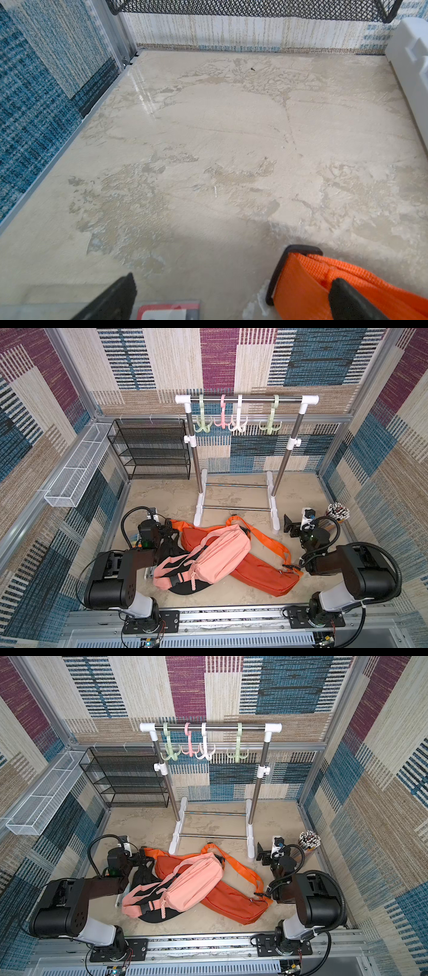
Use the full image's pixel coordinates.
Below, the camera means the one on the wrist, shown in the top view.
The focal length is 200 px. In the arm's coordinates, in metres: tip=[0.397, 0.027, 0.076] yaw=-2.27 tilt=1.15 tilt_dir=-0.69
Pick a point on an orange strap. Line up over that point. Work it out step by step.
Orange strap: at (307, 287)
Where the gripper would land: (236, 307)
Error right in the picture ≈ 0.039 m
Error up in the picture ≈ 0.003 m
Picture right, in the arm's axes = (cos(yaw), sin(yaw)) = (cos(-2.27), sin(-2.27)) = (-0.644, -0.765)
Picture up, in the arm's axes = (-sin(yaw), cos(yaw)) = (0.765, -0.644)
Move = error right × picture right + error up × picture up = 0.039 × (-0.644, -0.765) + 0.003 × (0.765, -0.644) = (-0.023, -0.032) m
New position = tip + move = (0.397, 0.027) + (-0.023, -0.032) = (0.374, -0.005) m
Length of the move = √((-0.023)² + (-0.032)²) = 0.039 m
Lined up to begin with (within 0.02 m)? 0.039 ≥ 0.02, so no
